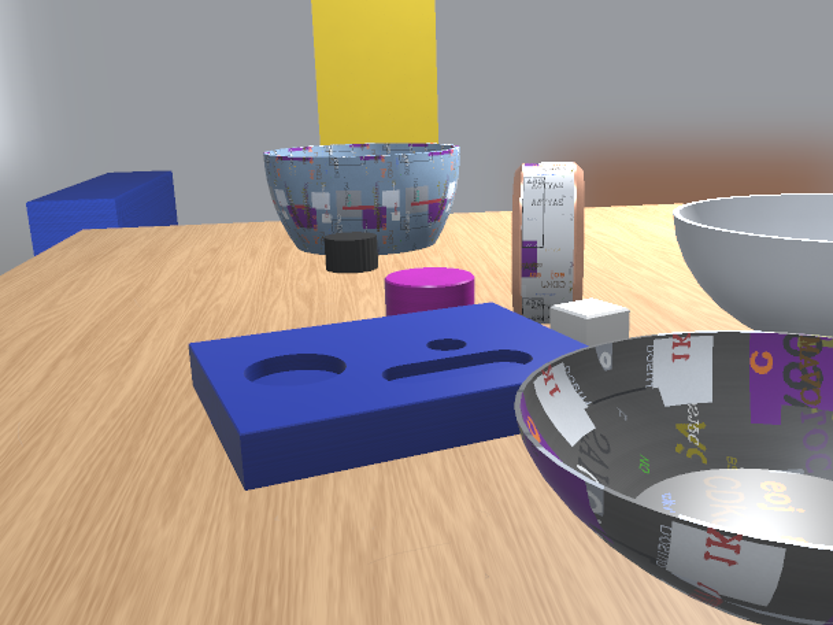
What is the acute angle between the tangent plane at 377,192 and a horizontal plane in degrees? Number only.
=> 81
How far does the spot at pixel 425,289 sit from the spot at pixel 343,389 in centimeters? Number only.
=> 14.9
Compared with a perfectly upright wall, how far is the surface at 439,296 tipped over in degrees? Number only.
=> 0
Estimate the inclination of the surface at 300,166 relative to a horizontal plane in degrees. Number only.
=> 88
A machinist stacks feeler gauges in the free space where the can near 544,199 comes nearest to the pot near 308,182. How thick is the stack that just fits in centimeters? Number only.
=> 16.8
